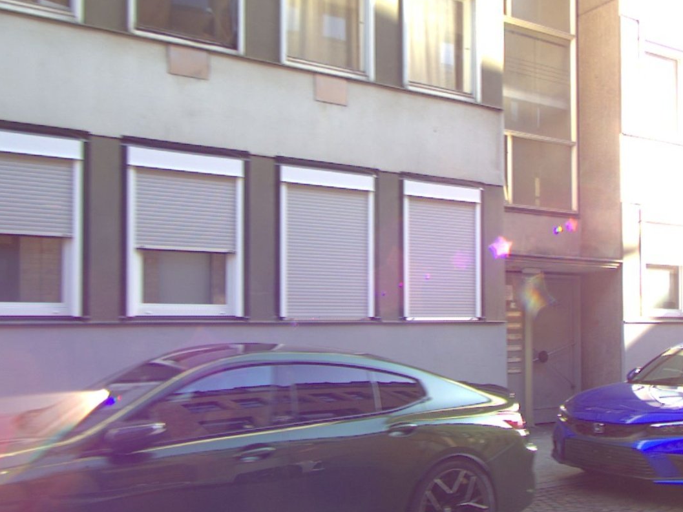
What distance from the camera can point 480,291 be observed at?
321 inches

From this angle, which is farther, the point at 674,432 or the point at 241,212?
the point at 241,212

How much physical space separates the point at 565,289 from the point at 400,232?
381cm

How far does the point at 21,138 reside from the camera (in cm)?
579

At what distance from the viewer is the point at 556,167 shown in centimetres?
1063

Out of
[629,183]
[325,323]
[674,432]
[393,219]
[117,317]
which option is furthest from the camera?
[629,183]

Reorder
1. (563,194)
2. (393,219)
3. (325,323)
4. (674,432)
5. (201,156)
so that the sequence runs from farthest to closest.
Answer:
(563,194)
(393,219)
(325,323)
(201,156)
(674,432)

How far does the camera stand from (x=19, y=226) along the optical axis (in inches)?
225

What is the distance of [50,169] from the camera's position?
5.90 meters

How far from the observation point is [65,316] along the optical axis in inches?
232

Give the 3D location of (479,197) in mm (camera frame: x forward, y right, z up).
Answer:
(8245, 1771, 716)

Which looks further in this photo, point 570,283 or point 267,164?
point 570,283

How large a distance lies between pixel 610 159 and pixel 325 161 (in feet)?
16.3

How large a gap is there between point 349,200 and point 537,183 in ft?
15.9

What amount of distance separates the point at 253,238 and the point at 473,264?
9.69 ft

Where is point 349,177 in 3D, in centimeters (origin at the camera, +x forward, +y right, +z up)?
(739, 8, 86)

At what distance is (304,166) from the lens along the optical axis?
713cm

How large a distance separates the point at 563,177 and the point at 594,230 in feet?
3.52

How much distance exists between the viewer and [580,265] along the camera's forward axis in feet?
31.5

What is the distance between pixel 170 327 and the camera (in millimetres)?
6266

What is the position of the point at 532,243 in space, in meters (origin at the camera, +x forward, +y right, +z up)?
(9.73, 2.90, 0.18)

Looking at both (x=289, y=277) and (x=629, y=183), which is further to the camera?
(x=629, y=183)

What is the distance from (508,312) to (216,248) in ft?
15.9
